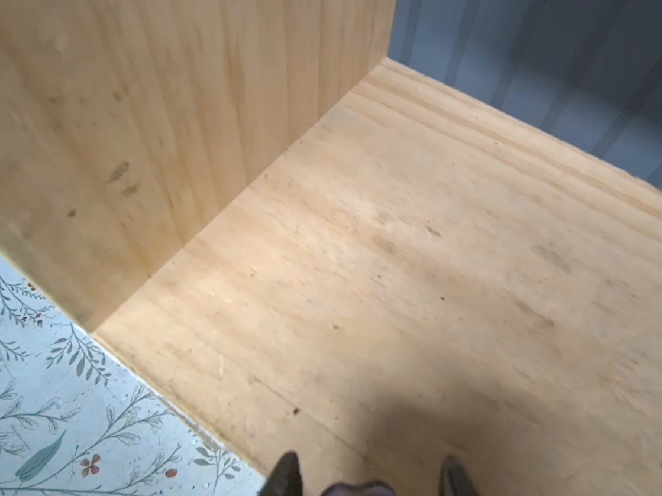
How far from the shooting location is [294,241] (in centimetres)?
16.0

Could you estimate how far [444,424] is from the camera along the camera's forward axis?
0.124 meters

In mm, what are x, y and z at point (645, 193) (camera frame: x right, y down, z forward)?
(157, -25, 182)

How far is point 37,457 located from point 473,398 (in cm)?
33.3

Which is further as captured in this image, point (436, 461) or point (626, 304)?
point (626, 304)

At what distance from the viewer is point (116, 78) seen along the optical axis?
0.104 m

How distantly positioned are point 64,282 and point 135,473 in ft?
0.809

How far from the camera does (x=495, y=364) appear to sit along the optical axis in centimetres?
13.5

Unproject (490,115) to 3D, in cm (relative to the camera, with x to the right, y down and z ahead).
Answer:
(8.7, -6.7, 20.8)

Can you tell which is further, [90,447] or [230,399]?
[90,447]

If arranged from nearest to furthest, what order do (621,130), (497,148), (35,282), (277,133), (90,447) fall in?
(35,282) < (277,133) < (497,148) < (90,447) < (621,130)

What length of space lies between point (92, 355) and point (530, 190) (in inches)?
14.09

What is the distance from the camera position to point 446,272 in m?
0.154

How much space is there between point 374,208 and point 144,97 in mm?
92

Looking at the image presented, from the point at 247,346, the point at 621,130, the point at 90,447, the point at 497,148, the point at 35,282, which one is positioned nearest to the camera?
the point at 35,282

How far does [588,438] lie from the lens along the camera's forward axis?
122 millimetres

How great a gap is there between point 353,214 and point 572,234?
9.9 centimetres

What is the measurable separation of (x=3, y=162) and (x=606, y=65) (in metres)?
0.410

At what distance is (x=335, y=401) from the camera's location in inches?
5.03

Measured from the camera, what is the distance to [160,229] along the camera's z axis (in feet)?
0.469

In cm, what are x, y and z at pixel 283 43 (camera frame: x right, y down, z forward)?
(-1.7, -7.0, 14.9)

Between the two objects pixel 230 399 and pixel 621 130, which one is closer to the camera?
pixel 230 399

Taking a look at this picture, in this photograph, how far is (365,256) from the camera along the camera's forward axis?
0.157m
